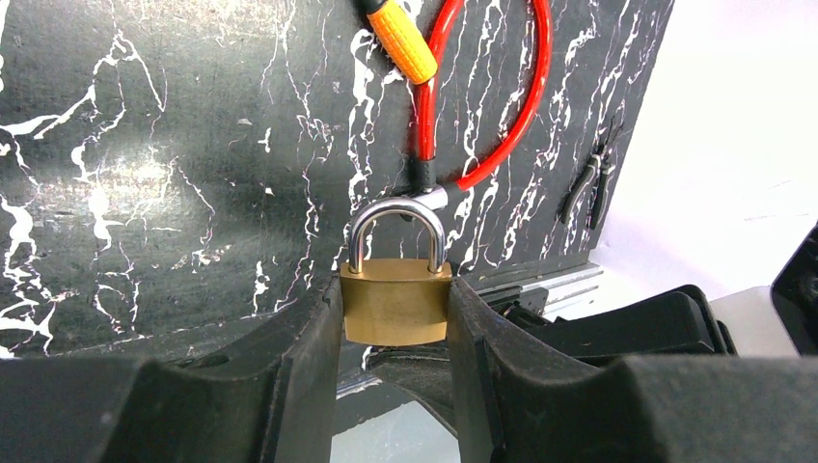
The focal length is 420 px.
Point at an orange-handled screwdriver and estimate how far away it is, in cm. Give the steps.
Position in the image: (401, 39)
Endpoints: (384, 47), (416, 26)
Size in the image = √((416 − 384)² + (47 − 26)²) = 38 px
True size ≈ 2.7 cm
Depth = focal length × true size ÷ size in the image = 420 × 2.7 ÷ 38 = 29.8 cm
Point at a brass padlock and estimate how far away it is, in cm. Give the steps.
Position in the image: (393, 288)
Endpoints: (340, 272), (450, 272)
Size in the image = 450 − 340 = 110 px
True size ≈ 3.6 cm
Depth = focal length × true size ÷ size in the image = 420 × 3.6 ÷ 110 = 13.7 cm
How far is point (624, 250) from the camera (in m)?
0.706
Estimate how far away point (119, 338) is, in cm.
25.5
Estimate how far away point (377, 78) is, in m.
0.314
